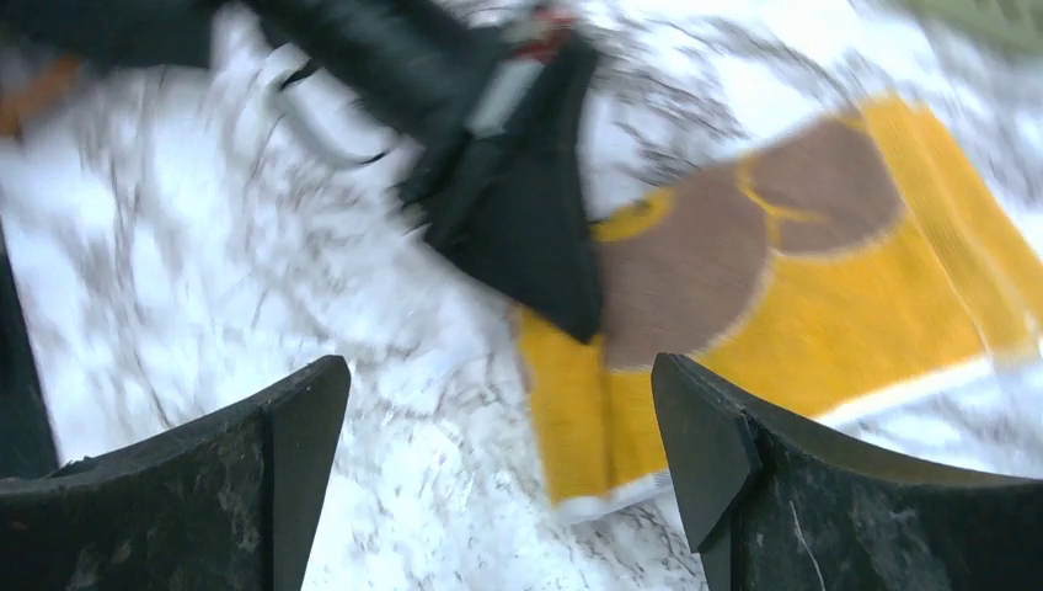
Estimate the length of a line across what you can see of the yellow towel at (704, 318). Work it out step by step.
Real size ~ 21.7 cm
Endpoints: (530, 383), (1001, 210)
Size in pixels = sqrt((1001 - 530)**2 + (383 - 210)**2) = 502 px
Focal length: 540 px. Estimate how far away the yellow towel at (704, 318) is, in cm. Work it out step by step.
Distance from the camera = focal length * real size / size in pixels = 540 * 21.7 / 502 = 23.3 cm
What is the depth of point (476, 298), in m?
0.283
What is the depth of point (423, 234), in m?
0.211
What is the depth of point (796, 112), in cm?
28.0
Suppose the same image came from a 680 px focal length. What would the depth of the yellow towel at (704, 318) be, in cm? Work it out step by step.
Distance from the camera = focal length * real size / size in pixels = 680 * 21.7 / 502 = 29.4 cm
